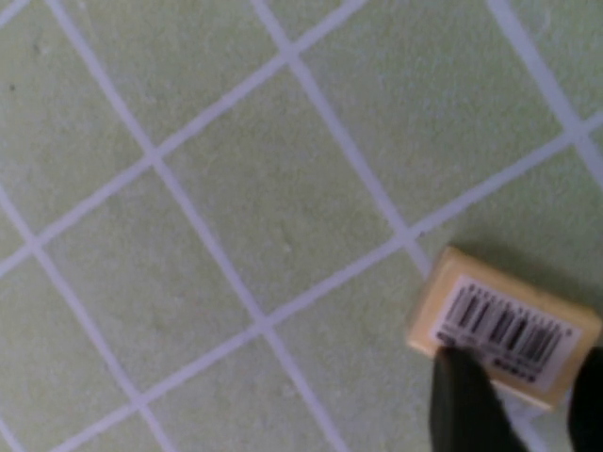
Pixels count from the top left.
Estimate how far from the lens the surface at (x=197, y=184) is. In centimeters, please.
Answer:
Approx. 13.5 centimetres
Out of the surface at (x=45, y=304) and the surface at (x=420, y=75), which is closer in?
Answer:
The surface at (x=420, y=75)
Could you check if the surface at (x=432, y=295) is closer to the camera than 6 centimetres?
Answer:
No
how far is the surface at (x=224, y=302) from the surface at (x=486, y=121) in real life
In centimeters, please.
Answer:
Approx. 7.2 centimetres
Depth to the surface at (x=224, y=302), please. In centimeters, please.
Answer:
Approx. 13.9 centimetres
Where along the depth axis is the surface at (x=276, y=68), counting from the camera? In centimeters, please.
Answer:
Approx. 12.8 centimetres
